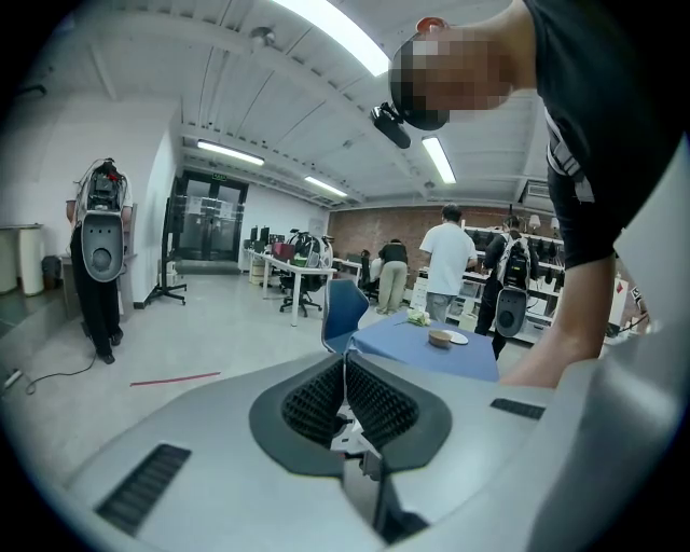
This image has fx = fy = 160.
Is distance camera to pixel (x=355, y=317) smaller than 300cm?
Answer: yes
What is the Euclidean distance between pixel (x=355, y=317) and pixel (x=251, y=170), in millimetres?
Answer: 4456mm
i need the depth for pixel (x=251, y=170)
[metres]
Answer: 3.486m
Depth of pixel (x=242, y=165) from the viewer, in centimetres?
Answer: 324.6cm
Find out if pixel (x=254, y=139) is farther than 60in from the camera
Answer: yes
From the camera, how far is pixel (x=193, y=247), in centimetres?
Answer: 360.9cm
